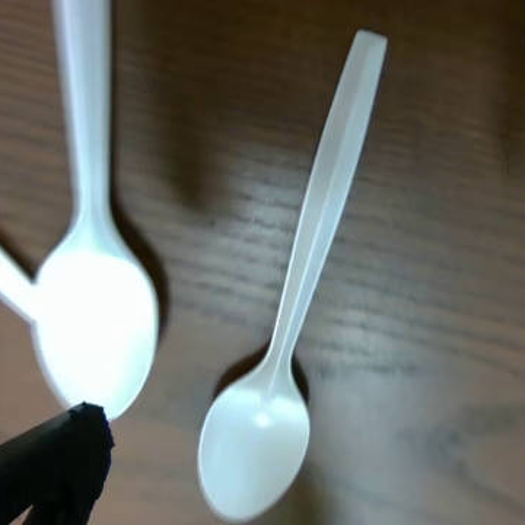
From fingertips to the spoon @ column 255, row 428, what's the distance, in cm? A rough figure will do.
Something like 7 centimetres.

